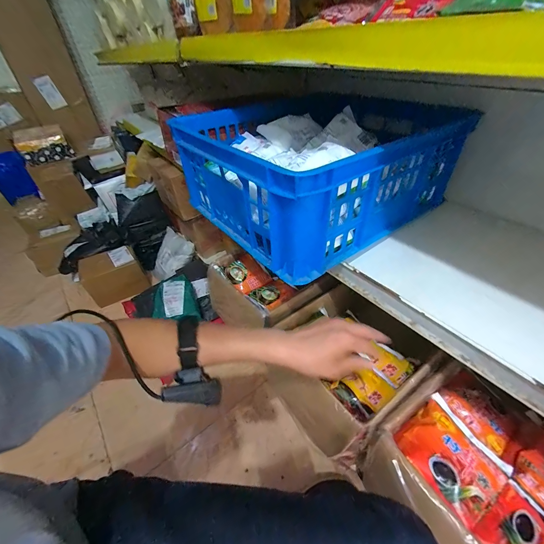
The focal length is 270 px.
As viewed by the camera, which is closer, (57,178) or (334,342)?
(334,342)

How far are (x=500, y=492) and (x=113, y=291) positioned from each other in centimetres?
131.0

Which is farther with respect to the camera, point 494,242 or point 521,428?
point 494,242

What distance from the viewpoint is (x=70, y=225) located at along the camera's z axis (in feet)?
4.244

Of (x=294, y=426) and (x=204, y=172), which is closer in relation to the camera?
(x=204, y=172)

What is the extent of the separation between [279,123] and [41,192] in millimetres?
1281

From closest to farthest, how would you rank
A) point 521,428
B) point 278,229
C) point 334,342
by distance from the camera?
point 334,342
point 278,229
point 521,428

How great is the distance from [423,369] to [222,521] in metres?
0.384

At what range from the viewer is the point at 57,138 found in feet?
3.711

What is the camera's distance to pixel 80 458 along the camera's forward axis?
2.428ft

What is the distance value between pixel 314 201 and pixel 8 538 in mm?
410

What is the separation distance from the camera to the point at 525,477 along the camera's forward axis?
389 mm

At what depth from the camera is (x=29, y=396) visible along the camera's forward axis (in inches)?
8.46

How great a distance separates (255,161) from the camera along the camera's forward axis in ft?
1.143

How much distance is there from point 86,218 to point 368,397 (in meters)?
1.380

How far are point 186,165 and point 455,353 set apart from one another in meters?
0.589

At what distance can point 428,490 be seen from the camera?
1.176 feet

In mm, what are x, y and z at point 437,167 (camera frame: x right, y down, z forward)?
(328, -208, 537)

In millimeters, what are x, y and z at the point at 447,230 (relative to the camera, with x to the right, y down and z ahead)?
(436, -104, 670)

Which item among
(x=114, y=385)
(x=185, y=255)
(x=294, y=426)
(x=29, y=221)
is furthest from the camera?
(x=29, y=221)

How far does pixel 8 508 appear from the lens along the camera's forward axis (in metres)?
0.196

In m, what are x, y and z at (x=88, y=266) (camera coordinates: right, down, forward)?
(-0.781, -0.023, 1.151)

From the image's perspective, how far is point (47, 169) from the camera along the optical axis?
1.153 metres
